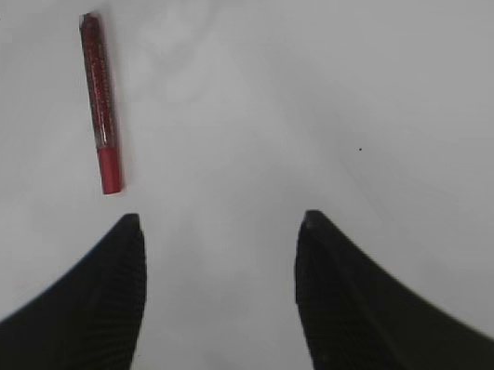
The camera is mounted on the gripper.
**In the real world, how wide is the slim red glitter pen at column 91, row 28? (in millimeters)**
15 millimeters

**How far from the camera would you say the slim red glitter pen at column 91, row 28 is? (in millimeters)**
322 millimeters

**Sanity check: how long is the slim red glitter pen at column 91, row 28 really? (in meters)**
0.127 meters

